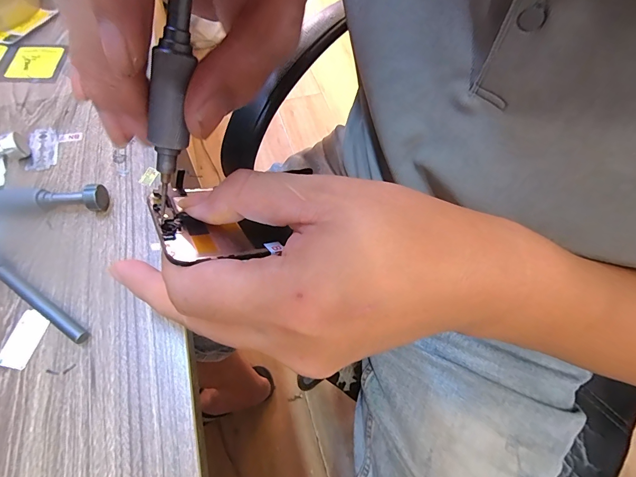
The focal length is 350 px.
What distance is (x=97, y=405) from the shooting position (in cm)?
18.3

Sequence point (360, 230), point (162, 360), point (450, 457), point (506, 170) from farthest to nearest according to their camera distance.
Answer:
point (450, 457)
point (506, 170)
point (162, 360)
point (360, 230)

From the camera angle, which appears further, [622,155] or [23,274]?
[23,274]

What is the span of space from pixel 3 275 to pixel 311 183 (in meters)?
0.198

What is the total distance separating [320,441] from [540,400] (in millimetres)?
637

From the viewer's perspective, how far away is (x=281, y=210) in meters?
0.144

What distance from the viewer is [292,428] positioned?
844 mm

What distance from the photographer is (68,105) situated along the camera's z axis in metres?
0.275

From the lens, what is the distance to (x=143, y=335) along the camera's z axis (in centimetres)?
20.0

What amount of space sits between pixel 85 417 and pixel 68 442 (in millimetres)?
12

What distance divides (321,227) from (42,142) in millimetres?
255

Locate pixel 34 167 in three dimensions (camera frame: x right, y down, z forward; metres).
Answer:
(-0.208, -0.053, 0.246)

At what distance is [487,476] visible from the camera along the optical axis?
0.308 meters

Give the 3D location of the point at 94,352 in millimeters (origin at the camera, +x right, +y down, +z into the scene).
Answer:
(-127, 64, 194)

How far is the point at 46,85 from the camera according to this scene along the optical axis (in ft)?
0.930

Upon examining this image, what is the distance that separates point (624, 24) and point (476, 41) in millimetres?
73

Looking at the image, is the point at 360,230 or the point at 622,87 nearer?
the point at 360,230

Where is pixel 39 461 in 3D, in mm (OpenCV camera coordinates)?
(-138, 110, 170)

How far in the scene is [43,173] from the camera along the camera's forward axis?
24.4cm

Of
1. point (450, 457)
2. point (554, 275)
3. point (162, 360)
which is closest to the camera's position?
point (554, 275)

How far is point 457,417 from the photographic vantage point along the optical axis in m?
0.329

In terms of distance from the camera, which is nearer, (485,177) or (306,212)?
(306,212)

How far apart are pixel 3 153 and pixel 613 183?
0.380 metres
